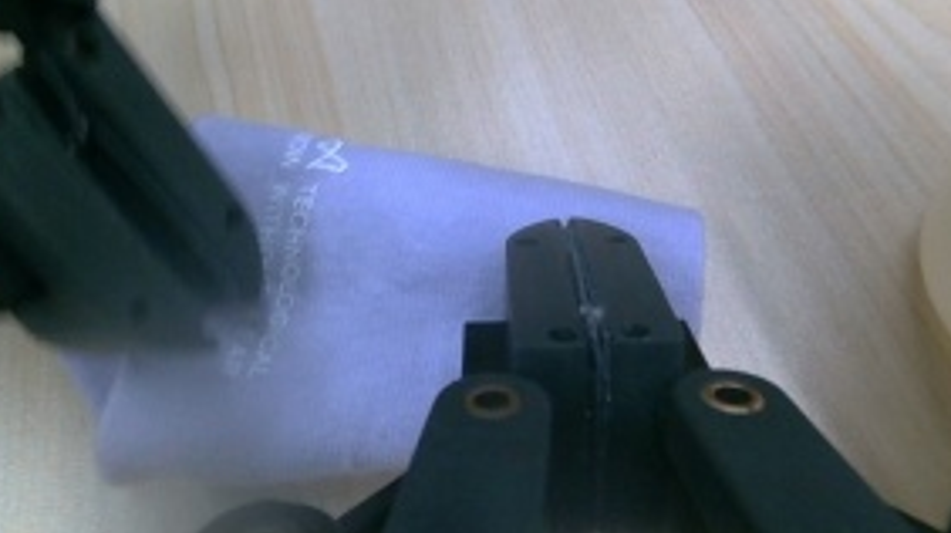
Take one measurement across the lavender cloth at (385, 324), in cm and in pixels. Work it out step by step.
Physical size ≈ 4.2 cm
Edge pixels: (380, 469), (391, 152)
Apparent size = √((391 − 380)² + (469 − 152)²) = 317 px
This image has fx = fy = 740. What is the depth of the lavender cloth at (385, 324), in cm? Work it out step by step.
Distance from the camera = focal length × physical size / apparent size = 740 × 4.2 / 317 = 9.8 cm
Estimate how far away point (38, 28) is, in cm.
8.9
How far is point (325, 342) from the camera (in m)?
0.101
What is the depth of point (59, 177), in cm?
8.2
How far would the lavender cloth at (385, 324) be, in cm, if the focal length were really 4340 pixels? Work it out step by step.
Distance from the camera = focal length × physical size / apparent size = 4340 × 4.2 / 317 = 57.5 cm
